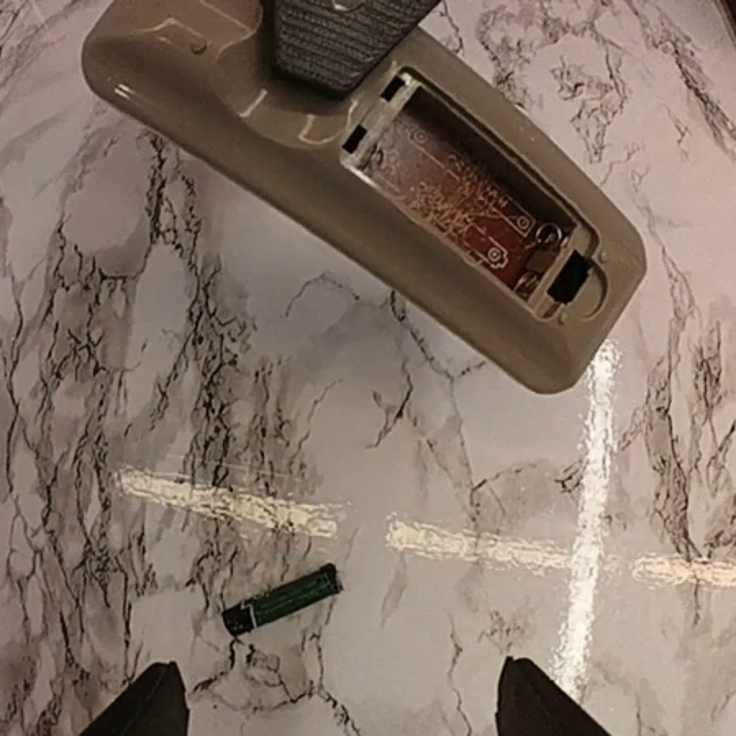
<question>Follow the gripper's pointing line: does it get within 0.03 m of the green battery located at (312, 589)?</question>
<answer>no</answer>
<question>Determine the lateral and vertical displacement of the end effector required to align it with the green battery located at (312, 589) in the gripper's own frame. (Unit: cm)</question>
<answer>0.9 to the left / 4.3 down</answer>
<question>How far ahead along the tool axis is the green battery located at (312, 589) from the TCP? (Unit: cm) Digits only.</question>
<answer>7.5</answer>
